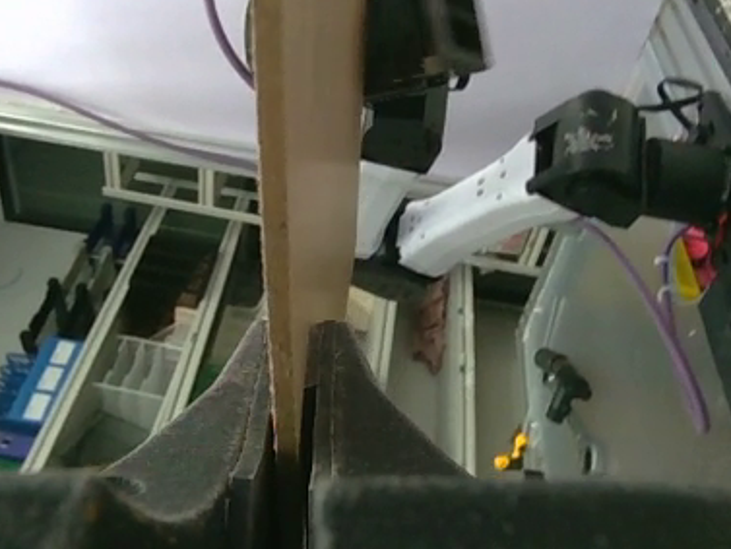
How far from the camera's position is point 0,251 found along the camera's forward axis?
3258 millimetres

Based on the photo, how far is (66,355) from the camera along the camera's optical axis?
2.650 meters

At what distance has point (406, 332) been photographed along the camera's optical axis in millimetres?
3430

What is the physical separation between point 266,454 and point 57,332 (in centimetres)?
297.3

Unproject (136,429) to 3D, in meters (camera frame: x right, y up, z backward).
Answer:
(-0.808, -0.544, -2.682)

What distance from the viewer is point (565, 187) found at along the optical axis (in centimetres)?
56.5

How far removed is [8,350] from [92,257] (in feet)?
1.709

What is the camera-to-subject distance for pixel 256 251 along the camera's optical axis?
343.4cm

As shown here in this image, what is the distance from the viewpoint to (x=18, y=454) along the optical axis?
7.735ft

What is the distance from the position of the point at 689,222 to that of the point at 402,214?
259 millimetres

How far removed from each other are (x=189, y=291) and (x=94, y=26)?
218.0 centimetres

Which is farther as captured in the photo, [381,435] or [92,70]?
[92,70]

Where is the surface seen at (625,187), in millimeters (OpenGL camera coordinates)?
(187, 63, -553)

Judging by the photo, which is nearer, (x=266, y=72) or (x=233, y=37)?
(x=266, y=72)

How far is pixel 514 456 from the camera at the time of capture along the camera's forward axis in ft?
3.418

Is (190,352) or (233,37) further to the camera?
(190,352)

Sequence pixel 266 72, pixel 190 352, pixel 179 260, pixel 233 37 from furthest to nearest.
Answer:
pixel 179 260, pixel 190 352, pixel 233 37, pixel 266 72

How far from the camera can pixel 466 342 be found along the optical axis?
2967 mm

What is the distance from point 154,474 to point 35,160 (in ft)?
11.264

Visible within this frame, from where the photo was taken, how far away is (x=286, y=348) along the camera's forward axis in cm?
9.4

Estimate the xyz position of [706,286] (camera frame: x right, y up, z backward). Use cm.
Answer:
(26.5, -0.8, -60.1)

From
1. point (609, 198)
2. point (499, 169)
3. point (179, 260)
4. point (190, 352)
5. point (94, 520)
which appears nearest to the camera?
point (94, 520)

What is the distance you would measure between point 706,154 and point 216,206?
2.680 metres
